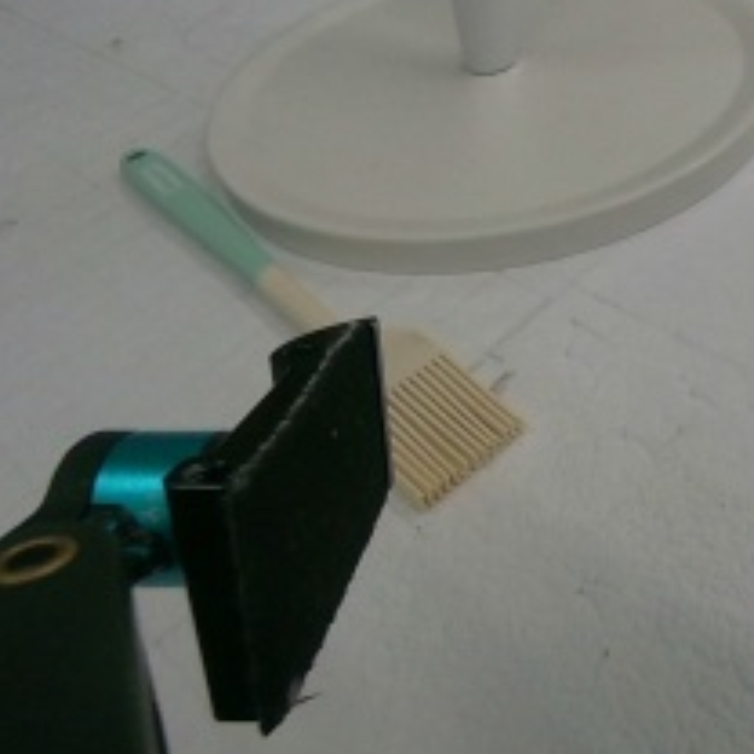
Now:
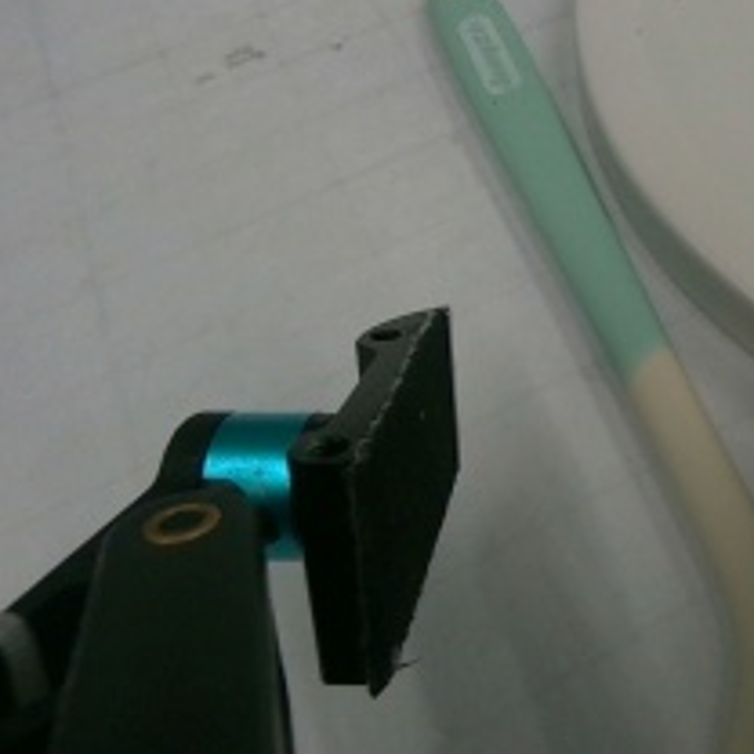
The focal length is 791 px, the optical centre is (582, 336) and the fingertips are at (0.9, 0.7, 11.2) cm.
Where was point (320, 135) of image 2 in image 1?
[66, 246]
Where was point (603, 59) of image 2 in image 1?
[228, 163]
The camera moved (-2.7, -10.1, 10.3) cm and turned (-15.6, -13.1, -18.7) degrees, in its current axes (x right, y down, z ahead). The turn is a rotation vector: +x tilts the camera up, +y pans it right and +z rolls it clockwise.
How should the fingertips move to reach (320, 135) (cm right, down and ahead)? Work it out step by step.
Same point in image 1: (66, 246)
Lens distortion: small
Without the rotation = (66, 246) rotated by (15.6, 13.1, 18.7) degrees = (345, -94)
Shift in y = -94 - 135 = -229 px
Pixels from centre = -94 - 336 = -430 px
Depth = (focal length * move down - pixels from centre * move ahead) / shift = (791 * (-10.1) - (-430) * 10.3) / (-229) = (-7989.1 - (-4429)) / (-229) = -3560.1 / (-229) = 15.5 cm
Right of the camera = (x - centre x) * depth / focal length = (320 - 582) * 15.5 / 791 = -5.1 cm
Down from the camera = (y - centre y) * depth / focal length = (135 - 336) * 15.5 / 791 = -3.9 cm
Offset = (right, down, depth) - fingertips = (-5.1, -3.9, 15.5) - (0.9, 0.7, 11.2) = (-6.0, -4.6, 4.3) cm
Would the fingertips close on that exact spot? no
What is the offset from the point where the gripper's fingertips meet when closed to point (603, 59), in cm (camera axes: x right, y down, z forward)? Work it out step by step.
Same point in image 1: (228, 163)
Lens distortion: small
Without the rotation = (228, 163) rotated by (15.6, 13.1, 18.7) degrees = (509, -145)
Shift in y = -145 - 59 = -204 px
Pixels from centre = -145 - 336 = -481 px
Depth = (focal length * move down - pixels from centre * move ahead) / shift = (791 * (-10.1) - (-481) * 10.3) / (-204) = (-7989.1 - (-4954.3)) / (-204) = -3034.8 / (-204) = 14.9 cm
Right of the camera = (x - centre x) * depth / focal length = (603 - 582) * 14.9 / 791 = 0.4 cm
Down from the camera = (y - centre y) * depth / focal length = (59 - 336) * 14.9 / 791 = -5.2 cm
Offset = (right, down, depth) - fingertips = (0.4, -5.2, 14.9) - (0.9, 0.7, 11.2) = (-0.5, -5.9, 3.7) cm
Would the fingertips close on that exact spot? no
